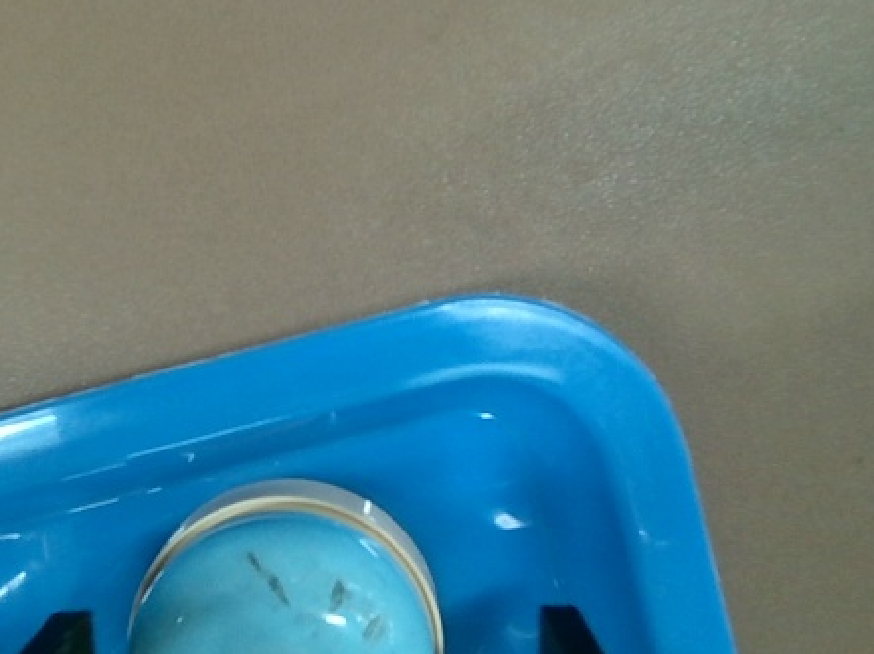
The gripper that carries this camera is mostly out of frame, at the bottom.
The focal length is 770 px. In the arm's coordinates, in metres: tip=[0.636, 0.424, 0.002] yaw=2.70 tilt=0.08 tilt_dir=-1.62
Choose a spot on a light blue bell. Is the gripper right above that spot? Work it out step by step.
Light blue bell: at (293, 647)
Where the gripper would land: (316, 623)
Gap right in the picture ≈ -0.001 m
Gap up in the picture ≈ 0.009 m (as if seen from straight overhead; perspective puts the point's pixel below the landing spot)
Picture right, in the arm's axes = (cos(yaw), sin(yaw)) = (cos(2.70), sin(2.70)) = (-0.904, 0.427)
Picture up, in the arm's axes = (-sin(yaw), cos(yaw)) = (-0.427, -0.904)
Move = gap right · picture right + gap up · picture up = -0.001 · (-0.904, 0.427) + 0.009 · (-0.427, -0.904) = (-0.003, -0.009) m
Goal = tip + move = (0.636, 0.424) + (-0.003, -0.009) = (0.633, 0.415) m
Distance to move = √((-0.003)² + (-0.009)²) = 0.009 m
Lined up (within 0.02 m)? 0.009 < 0.02, so yes
